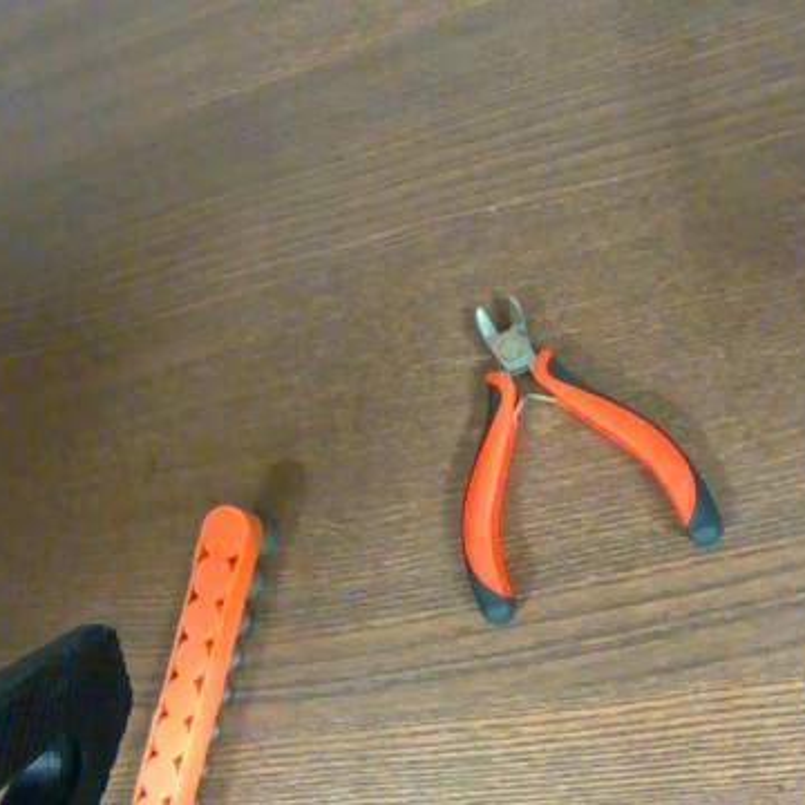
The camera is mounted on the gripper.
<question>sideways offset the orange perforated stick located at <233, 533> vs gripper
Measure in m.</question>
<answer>0.084 left</answer>
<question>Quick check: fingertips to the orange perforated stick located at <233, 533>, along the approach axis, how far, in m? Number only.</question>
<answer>0.136</answer>
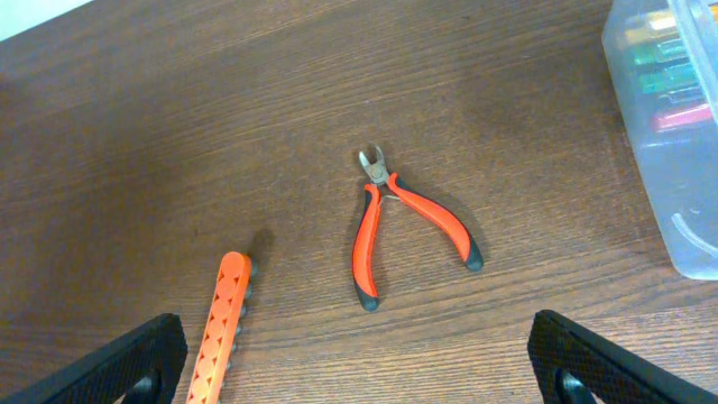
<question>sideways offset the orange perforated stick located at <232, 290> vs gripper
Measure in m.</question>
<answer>0.086 left</answer>
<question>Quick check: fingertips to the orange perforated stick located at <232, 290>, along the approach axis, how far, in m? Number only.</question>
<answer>0.126</answer>
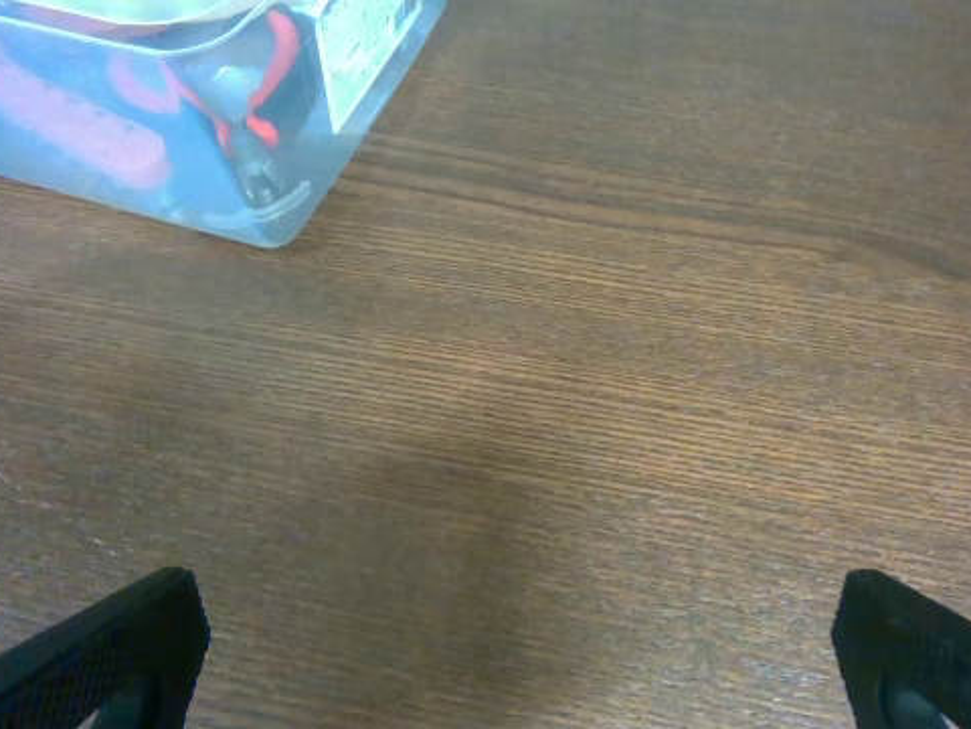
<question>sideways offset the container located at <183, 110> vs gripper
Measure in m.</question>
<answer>0.097 left</answer>
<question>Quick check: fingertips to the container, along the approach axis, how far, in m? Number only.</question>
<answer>0.129</answer>
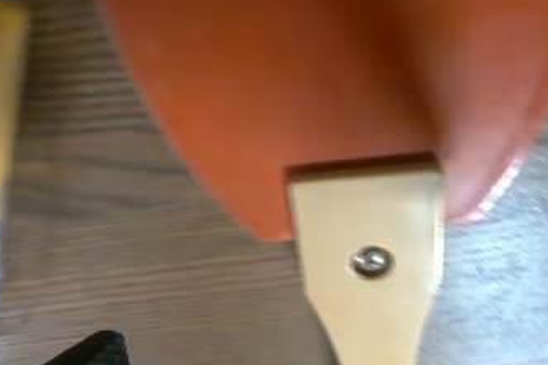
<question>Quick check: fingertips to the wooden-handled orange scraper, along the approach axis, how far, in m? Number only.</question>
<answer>0.035</answer>
